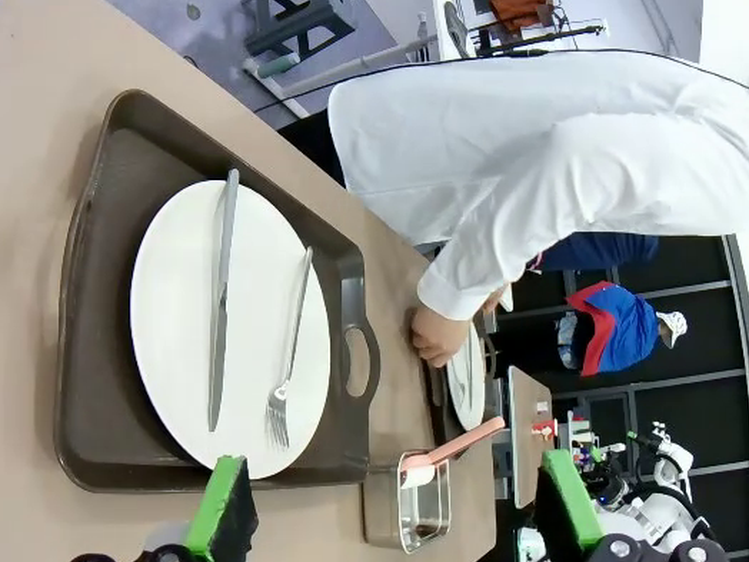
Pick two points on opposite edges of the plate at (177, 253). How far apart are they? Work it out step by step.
Actual size ≈ 24.9 cm
Opposite edges: (205, 181), (254, 478)
Apparent size = √((254 − 205)² + (478 − 181)²) = 301 px
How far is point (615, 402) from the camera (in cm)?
456.9
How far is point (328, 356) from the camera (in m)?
0.546
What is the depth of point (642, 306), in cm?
305.7
